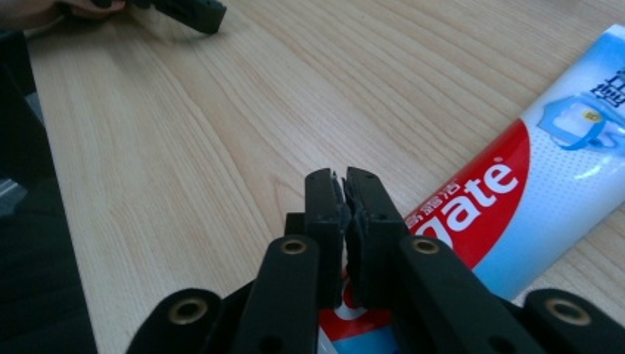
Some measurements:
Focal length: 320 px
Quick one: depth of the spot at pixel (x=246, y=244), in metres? 0.140 m
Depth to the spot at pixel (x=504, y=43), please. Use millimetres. 167 mm
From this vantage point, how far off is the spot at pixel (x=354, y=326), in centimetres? 7.0 cm
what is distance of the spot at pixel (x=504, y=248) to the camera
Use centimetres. 8.4 cm
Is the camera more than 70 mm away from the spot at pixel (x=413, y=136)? Yes
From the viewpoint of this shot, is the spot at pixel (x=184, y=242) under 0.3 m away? Yes
